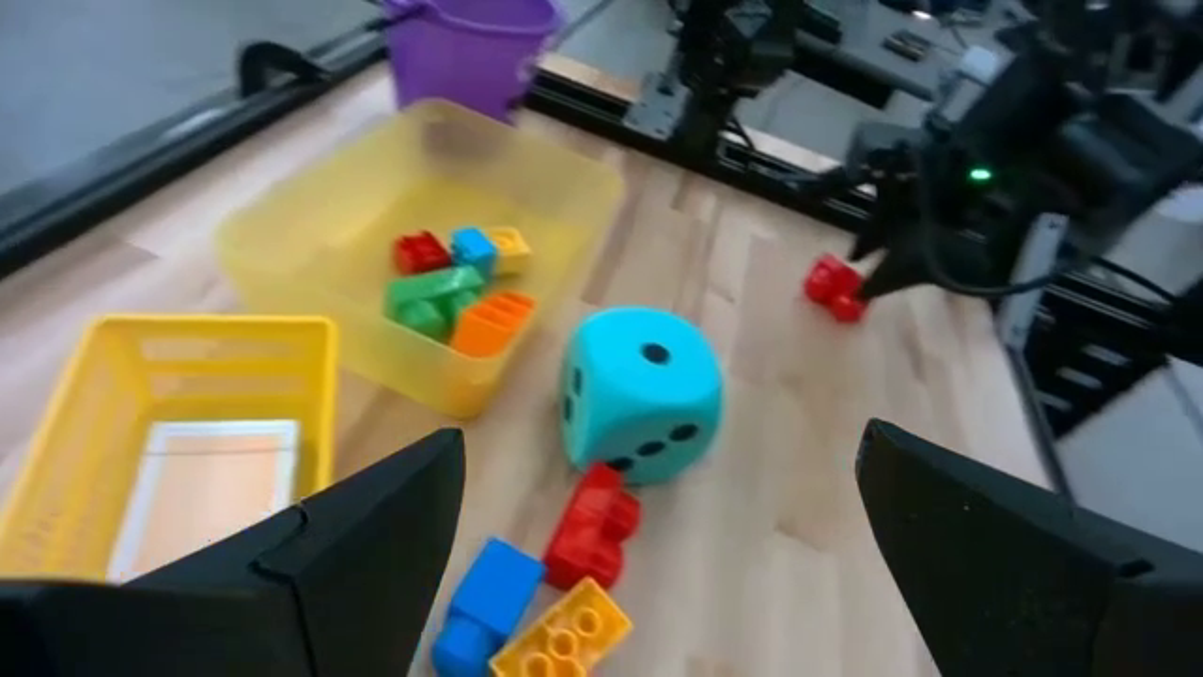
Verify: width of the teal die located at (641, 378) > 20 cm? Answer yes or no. no
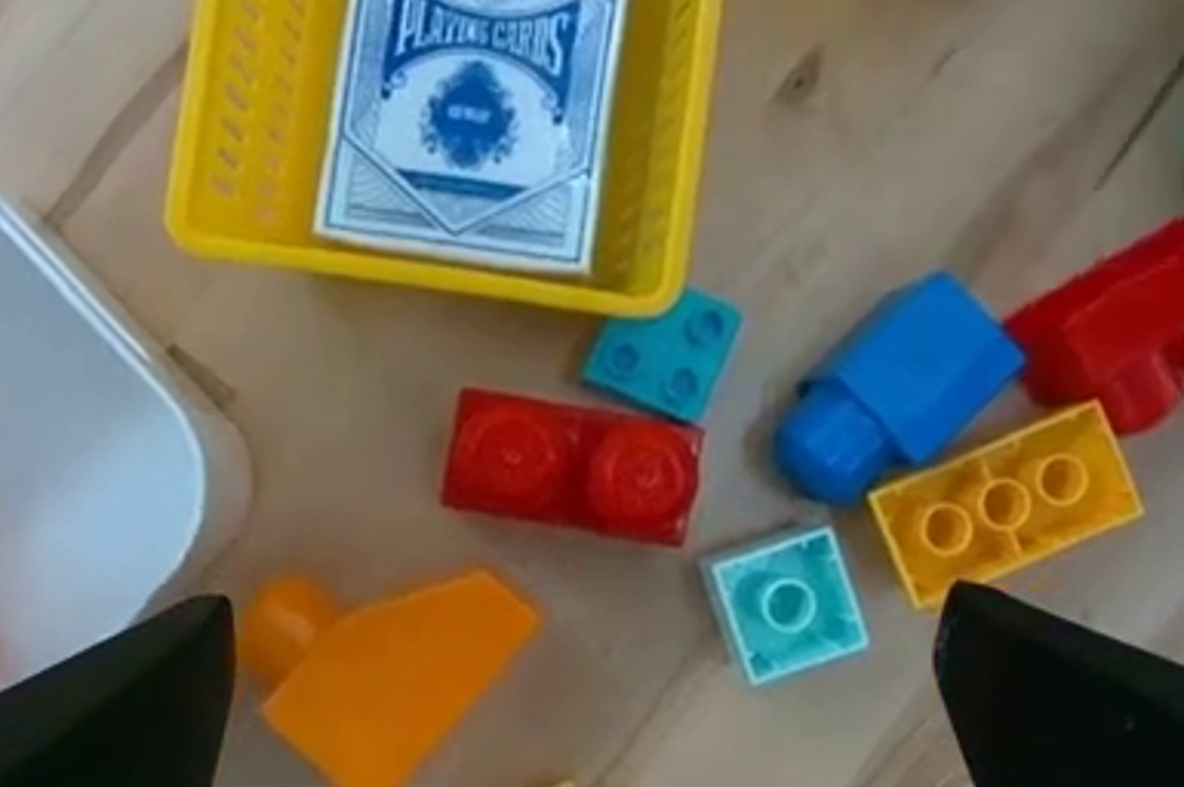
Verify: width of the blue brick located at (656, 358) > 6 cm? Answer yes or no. no
